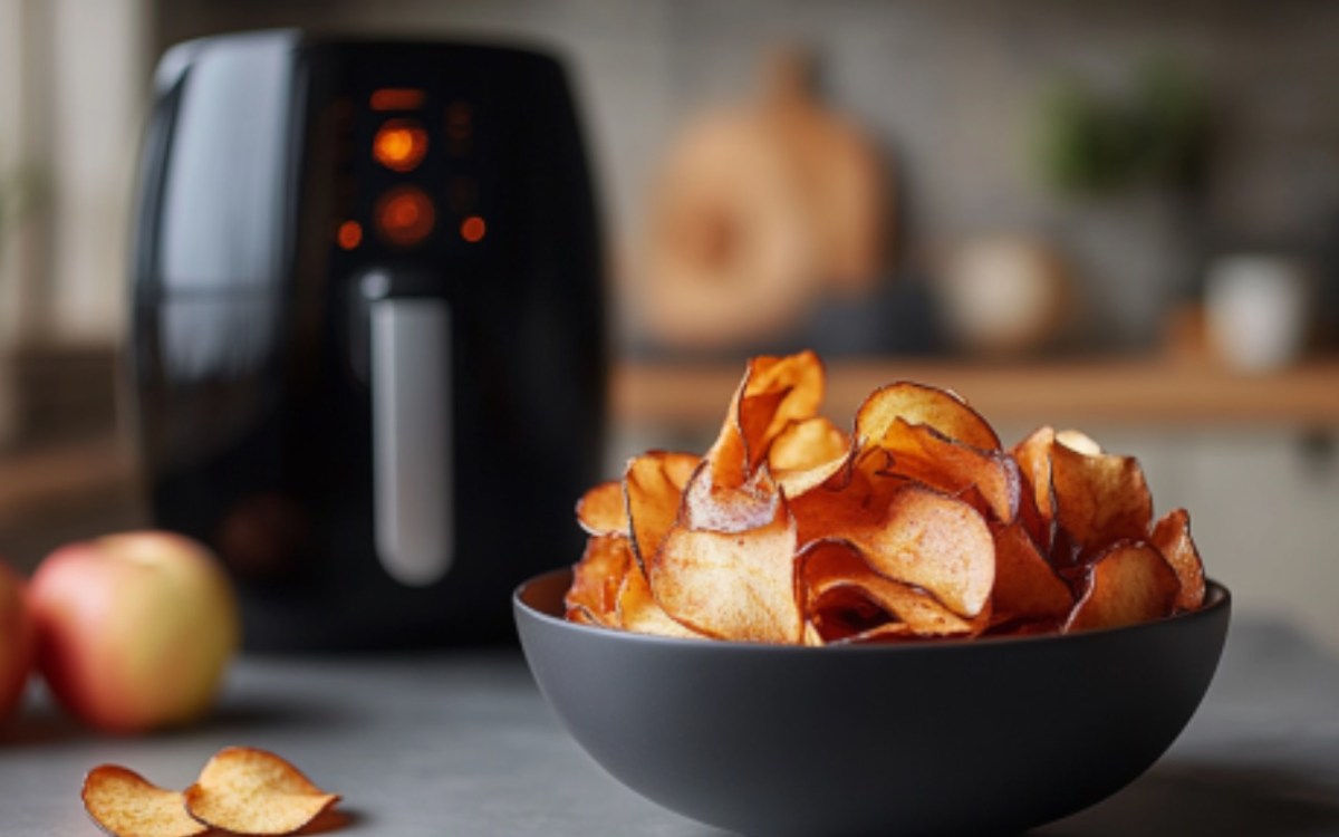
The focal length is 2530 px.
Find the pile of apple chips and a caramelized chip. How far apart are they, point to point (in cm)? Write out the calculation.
Pile of apple chips: at (876, 529), depth: about 76.0 cm
Caramelized chip: at (909, 536), depth: about 75.0 cm
Difference across the image: about 0.9 cm
Depth difference = 76.0 - 75.0 = 1.0 cm
Total distance = sqrt(difference across the image^2 + depth difference^2) = sqrt(0.9^2 + 1.0^2) = 1.3 cm
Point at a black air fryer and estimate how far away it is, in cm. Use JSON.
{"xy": [366, 330], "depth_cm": 113.0}
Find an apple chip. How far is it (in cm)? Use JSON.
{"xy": [868, 598], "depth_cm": 75.5}
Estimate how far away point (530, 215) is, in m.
1.170
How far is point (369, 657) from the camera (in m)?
1.140
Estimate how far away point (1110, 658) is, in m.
0.734
